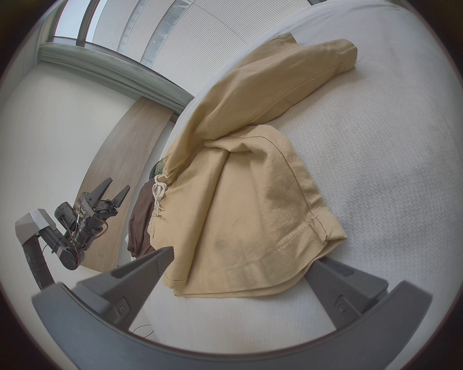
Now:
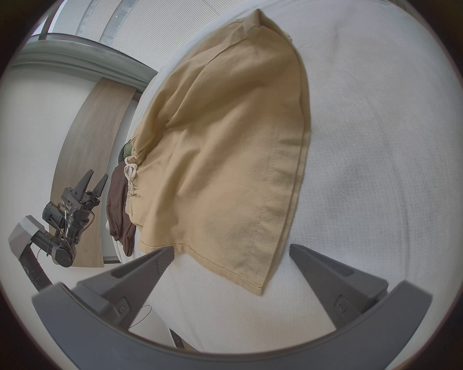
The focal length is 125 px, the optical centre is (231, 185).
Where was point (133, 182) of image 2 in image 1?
[160, 203]
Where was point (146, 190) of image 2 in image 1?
[172, 213]
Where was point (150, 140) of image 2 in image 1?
[183, 160]
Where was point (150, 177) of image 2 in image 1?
[179, 200]
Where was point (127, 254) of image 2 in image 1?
hidden
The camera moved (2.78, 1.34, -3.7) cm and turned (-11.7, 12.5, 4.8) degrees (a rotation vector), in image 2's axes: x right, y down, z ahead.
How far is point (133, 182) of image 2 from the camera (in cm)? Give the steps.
Same point in image 1: (160, 203)
Lens distortion: too large to triangulate
Depth by eye ≈ 30.4 cm
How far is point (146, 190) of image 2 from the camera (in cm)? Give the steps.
Same point in image 1: (172, 213)
Lens distortion: too large to triangulate
Depth by eye ≈ 26.1 cm
